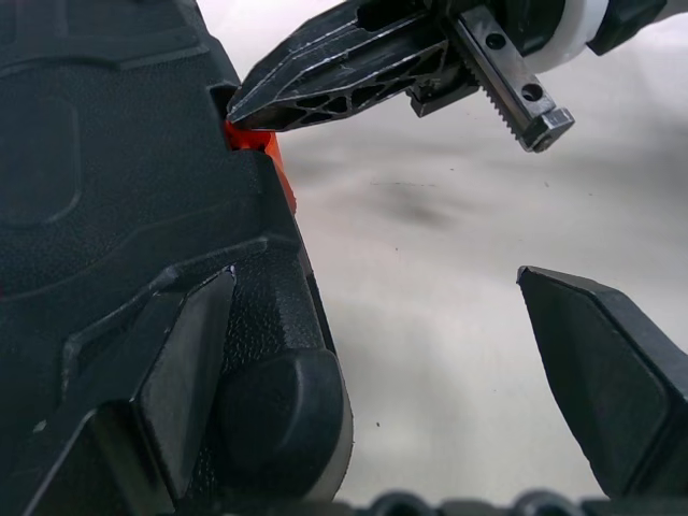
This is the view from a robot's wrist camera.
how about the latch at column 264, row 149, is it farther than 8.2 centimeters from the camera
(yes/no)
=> Yes.
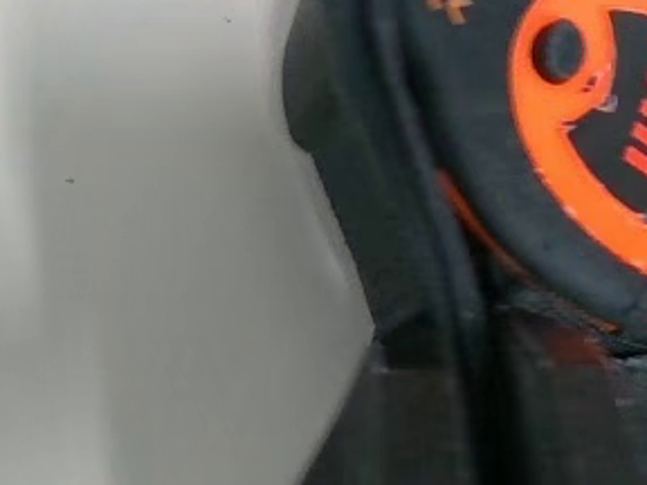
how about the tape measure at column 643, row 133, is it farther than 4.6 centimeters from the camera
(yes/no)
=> Yes.
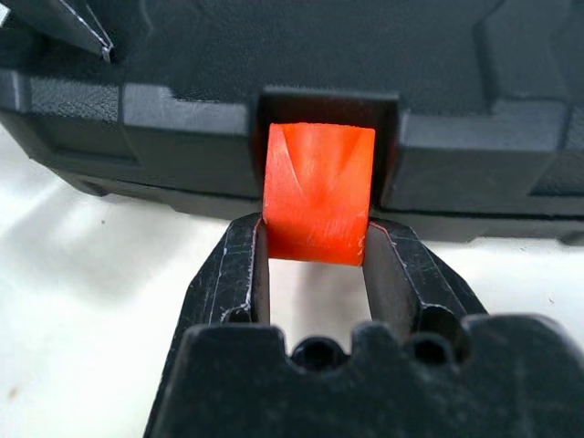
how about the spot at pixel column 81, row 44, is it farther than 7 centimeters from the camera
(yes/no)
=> Yes.
